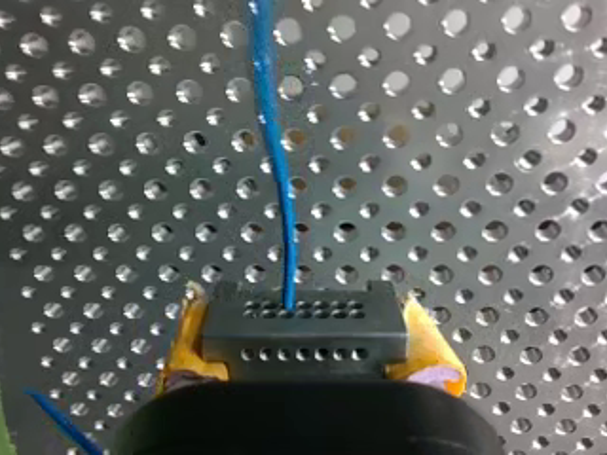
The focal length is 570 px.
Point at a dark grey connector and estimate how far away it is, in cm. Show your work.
Pixel: (308, 340)
Edges: (202, 330), (406, 330)
Size in the image = 406 - 202 = 204 px
Actual size ≈ 4.1 cm
Depth = focal length × actual size / size in the image = 570 × 4.1 / 204 = 11.5 cm
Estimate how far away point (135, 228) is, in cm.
25.1
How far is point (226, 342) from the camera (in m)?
0.115
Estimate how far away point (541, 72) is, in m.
0.206
